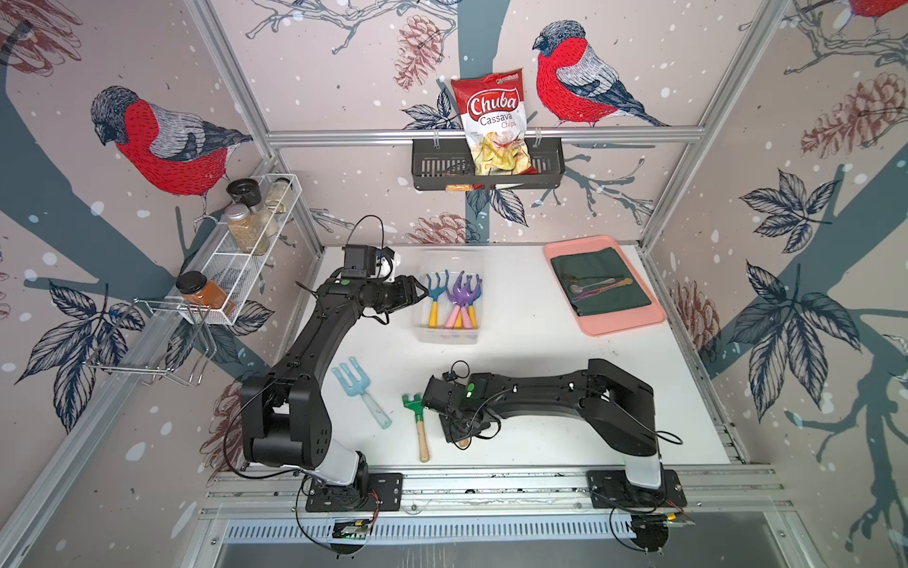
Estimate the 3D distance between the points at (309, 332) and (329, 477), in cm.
26.0
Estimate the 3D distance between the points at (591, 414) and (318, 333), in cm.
40.5
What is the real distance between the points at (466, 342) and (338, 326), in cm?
48.3
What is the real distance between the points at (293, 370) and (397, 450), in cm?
45.1
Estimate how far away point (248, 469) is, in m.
0.800
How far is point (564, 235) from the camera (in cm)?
126.5
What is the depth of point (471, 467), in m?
0.797
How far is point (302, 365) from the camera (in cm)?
47.0
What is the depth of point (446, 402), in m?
0.645
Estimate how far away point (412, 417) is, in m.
0.855
